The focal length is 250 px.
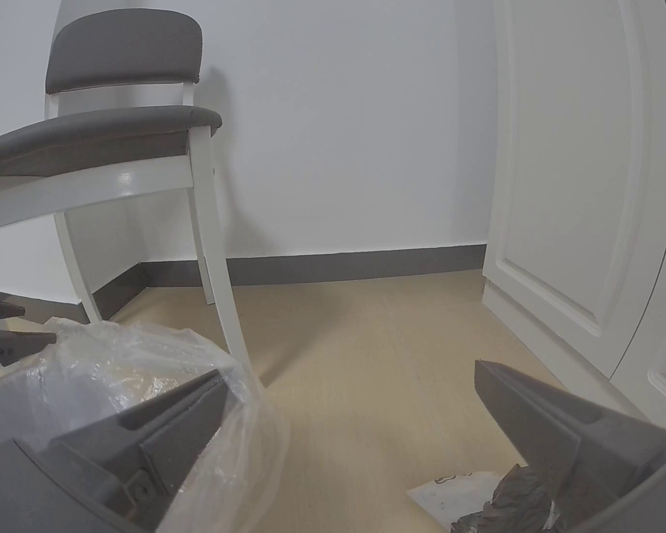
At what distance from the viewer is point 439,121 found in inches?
24.51

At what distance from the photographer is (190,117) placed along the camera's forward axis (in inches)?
8.82

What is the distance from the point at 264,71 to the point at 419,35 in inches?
18.08

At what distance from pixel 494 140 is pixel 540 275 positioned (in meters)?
0.513

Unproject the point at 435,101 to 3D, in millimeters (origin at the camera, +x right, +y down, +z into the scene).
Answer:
(292, -477, 598)

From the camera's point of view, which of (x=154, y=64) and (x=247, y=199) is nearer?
(x=154, y=64)

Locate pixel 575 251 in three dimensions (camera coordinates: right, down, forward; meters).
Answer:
(0.385, -0.016, 0.293)

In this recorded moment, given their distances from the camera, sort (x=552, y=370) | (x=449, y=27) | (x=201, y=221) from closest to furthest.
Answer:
(x=201, y=221)
(x=552, y=370)
(x=449, y=27)

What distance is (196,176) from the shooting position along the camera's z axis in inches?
10.48

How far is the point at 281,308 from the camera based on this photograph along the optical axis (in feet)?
2.198

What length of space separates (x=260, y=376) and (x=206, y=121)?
0.424m

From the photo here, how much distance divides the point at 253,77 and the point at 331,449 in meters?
0.837

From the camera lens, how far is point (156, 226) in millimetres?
709

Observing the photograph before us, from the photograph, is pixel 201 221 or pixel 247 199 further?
pixel 247 199

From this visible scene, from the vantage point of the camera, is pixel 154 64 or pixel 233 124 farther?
pixel 233 124

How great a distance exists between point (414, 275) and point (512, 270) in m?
0.360

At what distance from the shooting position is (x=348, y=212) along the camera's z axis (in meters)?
0.724

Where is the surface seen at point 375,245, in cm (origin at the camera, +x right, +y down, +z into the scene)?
(13.0, -6.3, 76.6)

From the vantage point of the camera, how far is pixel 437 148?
25.81 inches

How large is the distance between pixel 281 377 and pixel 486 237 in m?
0.765

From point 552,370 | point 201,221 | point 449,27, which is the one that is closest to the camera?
point 201,221

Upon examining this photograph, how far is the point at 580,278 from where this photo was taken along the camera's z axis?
0.287 m

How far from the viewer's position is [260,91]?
58.0 centimetres
